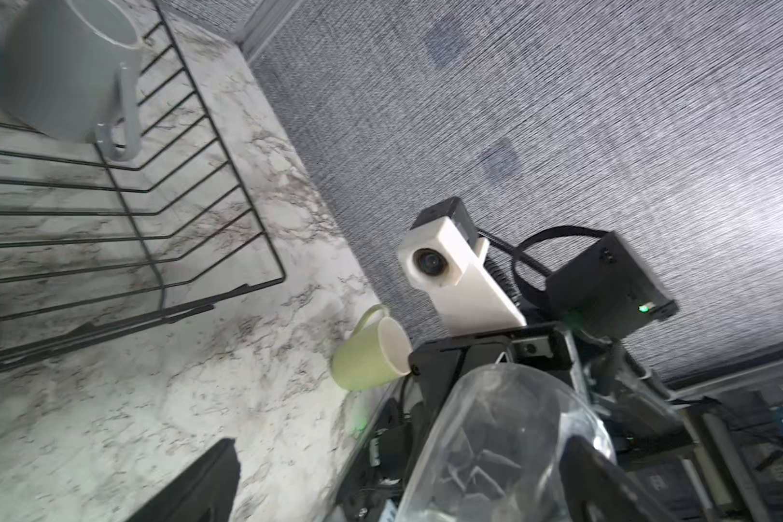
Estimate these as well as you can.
I'm trying to aim at the grey mug — tell me the sideways and up/down shift. In centimetres, please. 25 cm left and 12 cm up in the gripper's frame.
Left or right: which way must the jaws travel to line up with the yellow-green cup? Confirmed: left.
How far does the yellow-green cup lie from the point of view of this shot? In centimetres, please. It's 44 cm away.
Does the TCP fall short of the grey mug after 10 cm along its heading? Yes.
